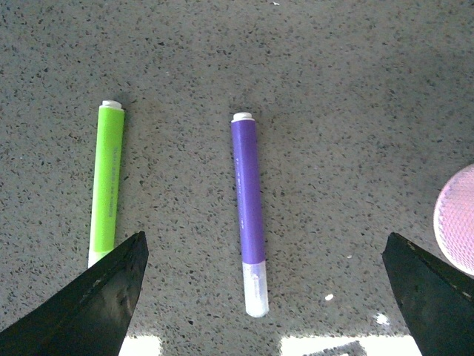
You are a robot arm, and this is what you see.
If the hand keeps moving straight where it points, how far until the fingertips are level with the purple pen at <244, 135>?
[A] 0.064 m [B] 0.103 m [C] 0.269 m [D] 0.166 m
[B]
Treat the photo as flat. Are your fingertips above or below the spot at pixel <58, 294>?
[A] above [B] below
[A]
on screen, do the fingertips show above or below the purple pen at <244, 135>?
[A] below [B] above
[A]
